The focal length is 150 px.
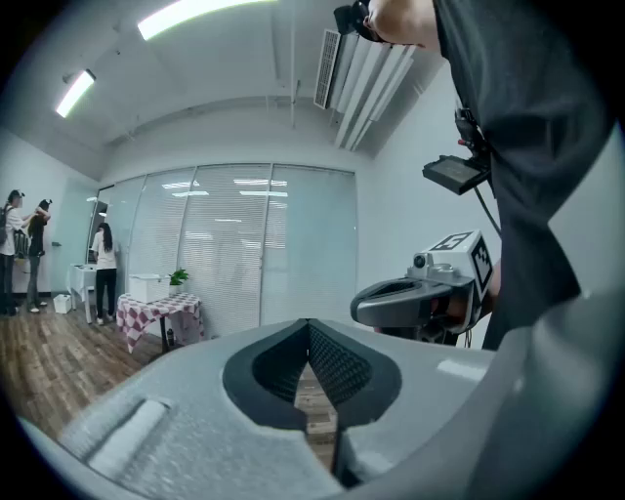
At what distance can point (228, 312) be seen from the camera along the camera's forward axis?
1.465 meters

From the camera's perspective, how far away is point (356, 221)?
5.735ft

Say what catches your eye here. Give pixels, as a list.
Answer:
- distant table (160, 305)

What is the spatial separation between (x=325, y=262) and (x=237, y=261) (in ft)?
3.250

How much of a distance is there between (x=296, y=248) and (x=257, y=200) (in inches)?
29.24

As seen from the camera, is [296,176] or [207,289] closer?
[207,289]

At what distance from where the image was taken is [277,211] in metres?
1.670

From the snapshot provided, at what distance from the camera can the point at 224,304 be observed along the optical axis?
1472 mm

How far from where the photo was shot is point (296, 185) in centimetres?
173.4

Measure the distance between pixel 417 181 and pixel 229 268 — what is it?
212.0 centimetres

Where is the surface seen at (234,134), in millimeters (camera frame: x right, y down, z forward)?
(-1102, -1656, 1704)

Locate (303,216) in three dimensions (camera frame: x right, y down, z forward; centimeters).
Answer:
(-8.3, -36.3, 169.3)

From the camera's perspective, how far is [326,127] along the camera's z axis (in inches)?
73.56

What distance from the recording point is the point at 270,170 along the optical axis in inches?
67.80

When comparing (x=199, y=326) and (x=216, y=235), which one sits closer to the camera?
(x=199, y=326)

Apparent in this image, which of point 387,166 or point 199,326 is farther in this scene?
point 387,166

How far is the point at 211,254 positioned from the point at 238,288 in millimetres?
516

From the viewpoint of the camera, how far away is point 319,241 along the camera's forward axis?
1.676 meters
